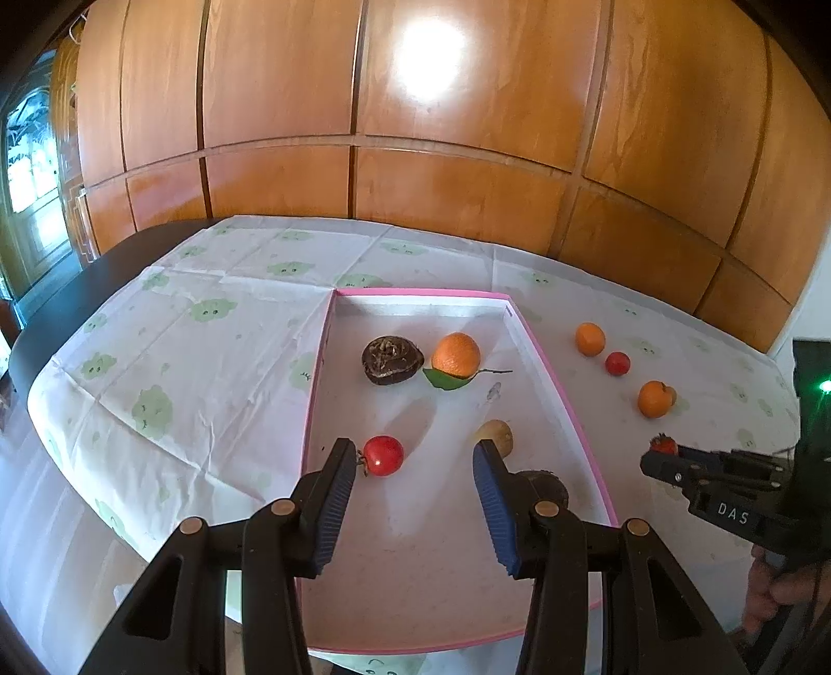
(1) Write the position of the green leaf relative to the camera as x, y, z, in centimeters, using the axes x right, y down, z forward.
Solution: (2.1, 1.5, 25.6)
